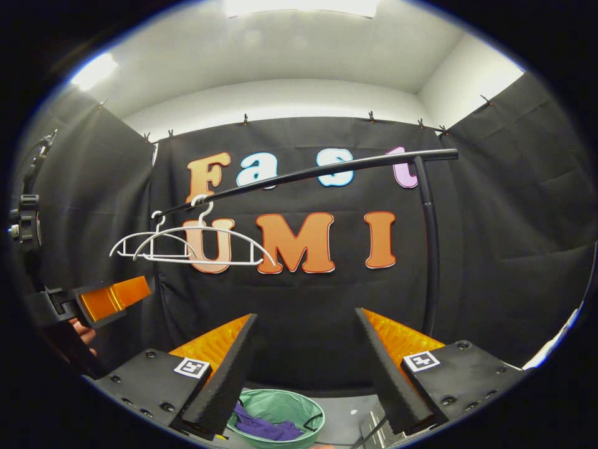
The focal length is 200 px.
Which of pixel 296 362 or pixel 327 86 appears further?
pixel 327 86

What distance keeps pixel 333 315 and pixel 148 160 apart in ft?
5.213

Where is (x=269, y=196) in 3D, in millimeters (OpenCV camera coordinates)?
(-157, -170, 1037)

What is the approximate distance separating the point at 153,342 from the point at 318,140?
1785 mm

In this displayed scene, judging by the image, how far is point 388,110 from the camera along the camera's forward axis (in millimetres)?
1774

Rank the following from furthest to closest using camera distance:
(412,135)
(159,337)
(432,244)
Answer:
(412,135) → (159,337) → (432,244)

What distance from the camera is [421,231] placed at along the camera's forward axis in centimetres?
98.1

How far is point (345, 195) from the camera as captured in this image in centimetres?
102.8

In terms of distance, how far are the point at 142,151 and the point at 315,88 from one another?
1.951 m

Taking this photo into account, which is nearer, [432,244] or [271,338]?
[432,244]

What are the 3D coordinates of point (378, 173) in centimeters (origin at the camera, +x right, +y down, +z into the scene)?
(45.8, -34.0, 105.5)

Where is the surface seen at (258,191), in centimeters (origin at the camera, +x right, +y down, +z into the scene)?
(-22.0, -20.4, 104.5)

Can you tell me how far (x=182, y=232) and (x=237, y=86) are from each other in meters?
2.194

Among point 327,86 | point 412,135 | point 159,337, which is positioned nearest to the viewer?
point 159,337

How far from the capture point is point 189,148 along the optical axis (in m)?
1.127

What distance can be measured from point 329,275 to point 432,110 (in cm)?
261.2

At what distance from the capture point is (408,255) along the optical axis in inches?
37.73

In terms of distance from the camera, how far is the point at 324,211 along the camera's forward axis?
1012mm

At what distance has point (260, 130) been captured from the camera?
45.02 inches

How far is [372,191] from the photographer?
1.032m

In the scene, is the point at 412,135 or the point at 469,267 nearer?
the point at 469,267

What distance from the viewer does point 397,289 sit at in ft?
3.030

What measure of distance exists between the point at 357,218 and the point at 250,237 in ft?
1.848
